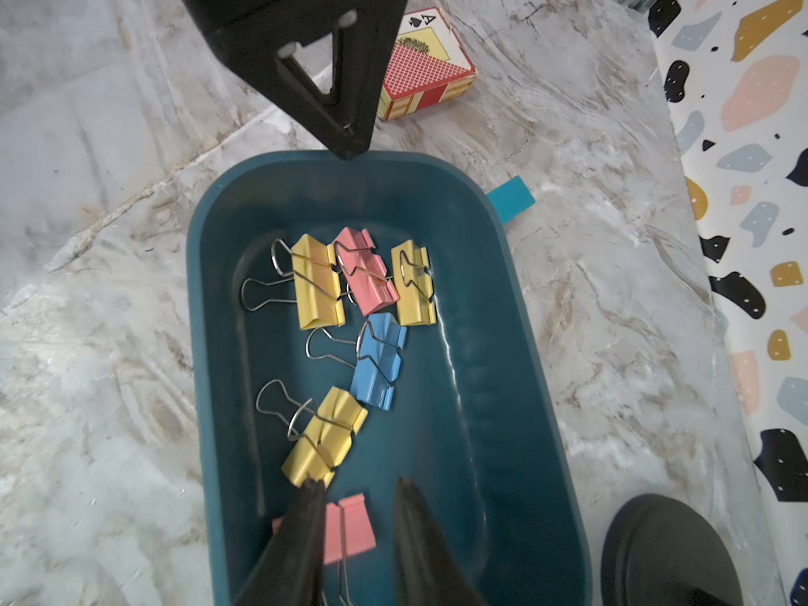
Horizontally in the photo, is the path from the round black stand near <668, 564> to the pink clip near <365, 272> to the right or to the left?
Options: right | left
left
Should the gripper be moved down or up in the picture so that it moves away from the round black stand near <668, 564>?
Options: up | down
up
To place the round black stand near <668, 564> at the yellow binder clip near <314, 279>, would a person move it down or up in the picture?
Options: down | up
up
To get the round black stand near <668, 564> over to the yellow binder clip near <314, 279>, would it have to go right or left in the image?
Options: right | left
left
